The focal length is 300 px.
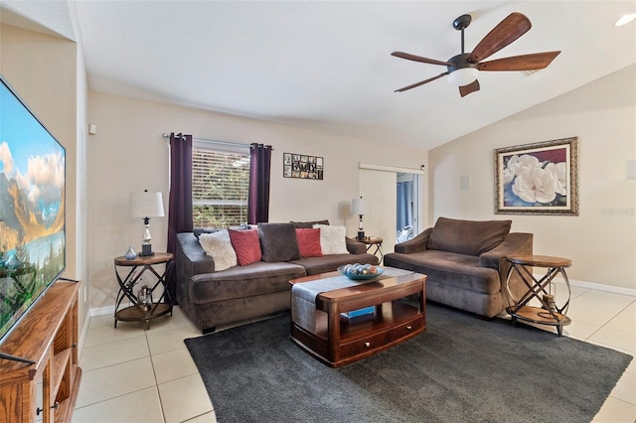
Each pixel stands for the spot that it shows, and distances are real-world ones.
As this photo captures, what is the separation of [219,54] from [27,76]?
134 centimetres

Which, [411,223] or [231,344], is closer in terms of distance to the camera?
[231,344]

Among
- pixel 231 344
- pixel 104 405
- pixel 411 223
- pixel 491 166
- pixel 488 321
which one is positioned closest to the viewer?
pixel 104 405

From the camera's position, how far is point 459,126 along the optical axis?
5.02 meters

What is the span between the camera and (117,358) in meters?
2.18

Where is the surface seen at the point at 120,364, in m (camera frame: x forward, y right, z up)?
(2.10, -1.40, -1.09)

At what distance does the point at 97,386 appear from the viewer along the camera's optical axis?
184 centimetres

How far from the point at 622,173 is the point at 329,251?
12.9ft

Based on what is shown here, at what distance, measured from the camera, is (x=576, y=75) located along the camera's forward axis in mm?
3875

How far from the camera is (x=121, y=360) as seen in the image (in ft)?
7.06

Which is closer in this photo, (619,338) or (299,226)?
(619,338)

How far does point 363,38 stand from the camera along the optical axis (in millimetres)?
2645

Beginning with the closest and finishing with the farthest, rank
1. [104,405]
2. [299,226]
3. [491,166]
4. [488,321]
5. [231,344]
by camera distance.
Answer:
[104,405]
[231,344]
[488,321]
[299,226]
[491,166]

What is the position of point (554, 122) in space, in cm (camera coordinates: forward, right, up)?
(440, 351, 132)

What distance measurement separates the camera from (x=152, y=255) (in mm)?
2957

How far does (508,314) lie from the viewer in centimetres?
301

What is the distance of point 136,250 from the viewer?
324cm

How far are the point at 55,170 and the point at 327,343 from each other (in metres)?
1.90

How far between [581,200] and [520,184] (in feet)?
2.60

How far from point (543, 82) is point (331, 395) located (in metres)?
4.57

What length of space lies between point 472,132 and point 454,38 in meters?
2.92

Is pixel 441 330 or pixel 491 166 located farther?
pixel 491 166

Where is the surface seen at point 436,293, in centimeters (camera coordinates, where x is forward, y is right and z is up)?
(331, 133, -92)
